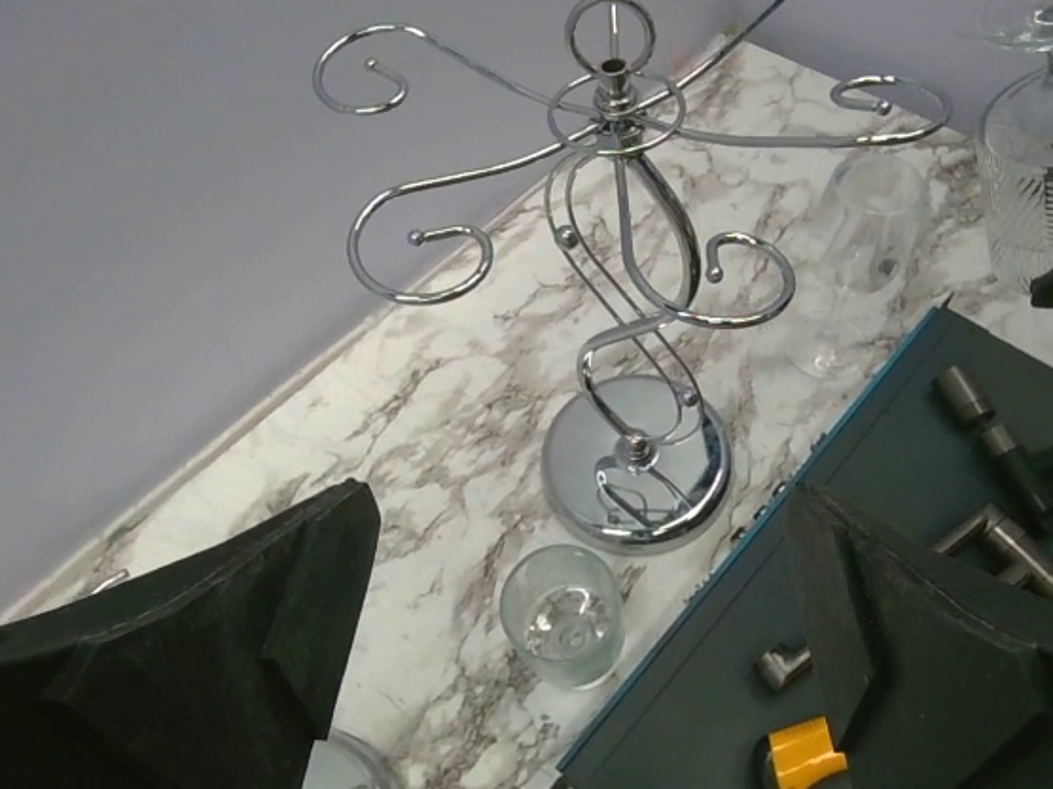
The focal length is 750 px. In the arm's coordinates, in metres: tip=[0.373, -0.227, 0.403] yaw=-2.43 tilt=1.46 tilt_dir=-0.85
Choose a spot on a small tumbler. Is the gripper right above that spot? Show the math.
Small tumbler: pixel (561, 598)
Spot straight below the gripper: (634, 762)
Offset right in the image: about -0.039 m
Offset up in the image: about 0.081 m
Image right, in the arm's axes = (cos(yaw), sin(yaw)) = (cos(-2.43), sin(-2.43)) = (-0.757, -0.653)
Image up, in the arm's axes = (-sin(yaw), cos(yaw)) = (0.653, -0.757)
Move = offset right * image right + offset up * image up = -0.039 * (-0.757, -0.653) + 0.081 * (0.653, -0.757) = (0.082, -0.036) m
Target = tip + move = (0.373, -0.227) + (0.082, -0.036) = (0.455, -0.263) m
Length of the move = sqrt(0.082^2 + (-0.036)^2) = 0.090 m
Lined up (within 0.02 m)? 0.090 >= 0.02, so no
